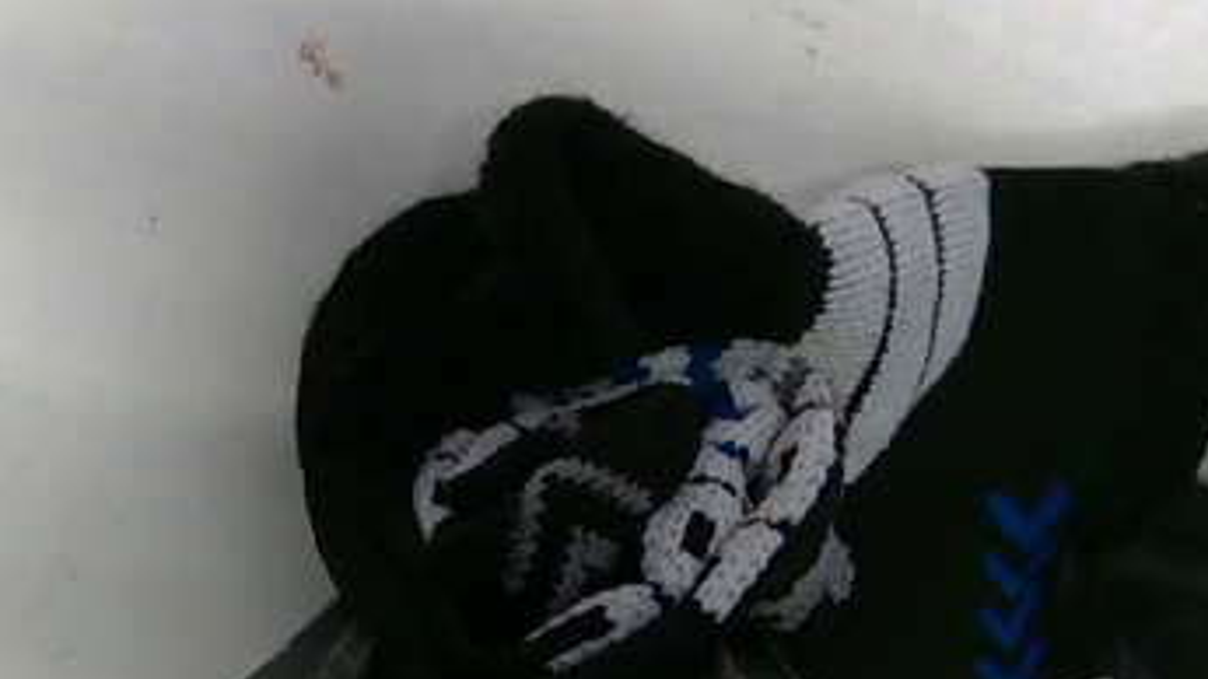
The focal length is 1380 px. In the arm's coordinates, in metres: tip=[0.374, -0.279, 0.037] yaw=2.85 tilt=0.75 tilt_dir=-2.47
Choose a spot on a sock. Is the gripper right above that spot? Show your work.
Sock: pixel (628, 407)
Where the gripper would land: (550, 612)
Offset right in the image ≈ 0.005 m
Offset up in the image ≈ 0.025 m
Image right, in the arm's axes = (cos(yaw), sin(yaw)) = (cos(2.85), sin(2.85)) = (-0.958, 0.287)
Image up, in the arm's axes = (-sin(yaw), cos(yaw)) = (-0.287, -0.958)
Move = offset right · image right + offset up · image up = 0.005 · (-0.958, 0.287) + 0.025 · (-0.287, -0.958) = (-0.012, -0.023) m
Goal = tip + move = (0.374, -0.279) + (-0.012, -0.023) = (0.362, -0.302) m
Distance to move = √((-0.012)² + (-0.023)²) = 0.026 m
Lined up (within 0.02 m)? 0.026 ≥ 0.02, so no
